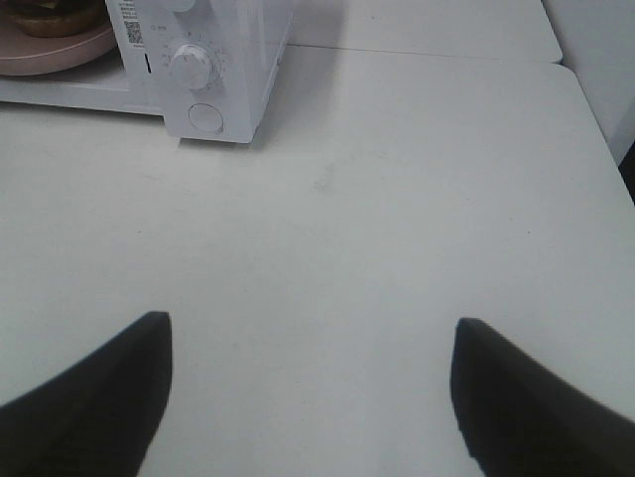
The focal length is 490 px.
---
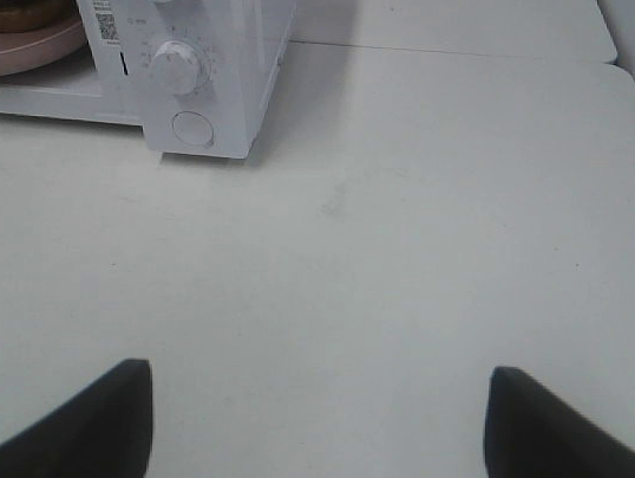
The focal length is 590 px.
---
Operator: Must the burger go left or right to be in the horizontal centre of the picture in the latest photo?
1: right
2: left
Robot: 1
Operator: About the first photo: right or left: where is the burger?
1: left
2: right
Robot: 1
